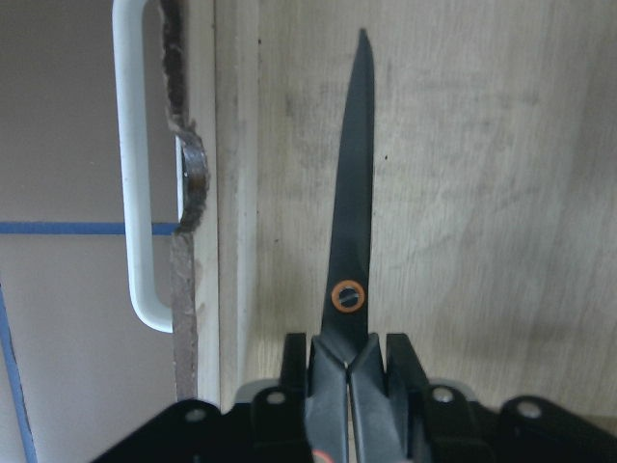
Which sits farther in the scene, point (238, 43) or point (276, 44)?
point (276, 44)

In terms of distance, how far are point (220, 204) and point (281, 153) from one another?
0.165 ft

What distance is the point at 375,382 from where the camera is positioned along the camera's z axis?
137 millimetres

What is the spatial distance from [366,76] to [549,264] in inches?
5.91

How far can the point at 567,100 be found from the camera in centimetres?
20.8

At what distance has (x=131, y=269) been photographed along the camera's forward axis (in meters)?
0.216

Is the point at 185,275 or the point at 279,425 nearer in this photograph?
the point at 279,425

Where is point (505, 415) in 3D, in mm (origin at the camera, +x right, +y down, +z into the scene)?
(46, 44, 106)

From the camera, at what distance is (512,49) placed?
0.205 metres

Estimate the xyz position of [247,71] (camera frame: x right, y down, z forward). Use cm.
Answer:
(-3.0, -7.2, 20.4)

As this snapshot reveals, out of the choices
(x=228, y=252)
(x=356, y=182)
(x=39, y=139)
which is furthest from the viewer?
(x=39, y=139)

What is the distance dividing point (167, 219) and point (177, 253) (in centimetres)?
18.1

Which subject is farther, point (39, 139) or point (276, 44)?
point (39, 139)

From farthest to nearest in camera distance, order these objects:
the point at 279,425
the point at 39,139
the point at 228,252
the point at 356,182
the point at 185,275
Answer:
the point at 39,139, the point at 228,252, the point at 185,275, the point at 356,182, the point at 279,425

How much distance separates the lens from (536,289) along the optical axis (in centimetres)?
23.2

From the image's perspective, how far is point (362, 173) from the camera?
0.459 ft

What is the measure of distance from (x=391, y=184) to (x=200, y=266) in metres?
0.102

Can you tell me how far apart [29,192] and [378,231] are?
0.281 m

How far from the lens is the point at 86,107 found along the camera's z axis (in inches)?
13.06

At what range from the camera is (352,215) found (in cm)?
14.1

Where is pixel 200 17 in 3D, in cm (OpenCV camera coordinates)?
(-4.2, -7.9, 16.6)

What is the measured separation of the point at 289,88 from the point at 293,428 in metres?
0.168

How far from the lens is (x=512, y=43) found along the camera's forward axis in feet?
0.672
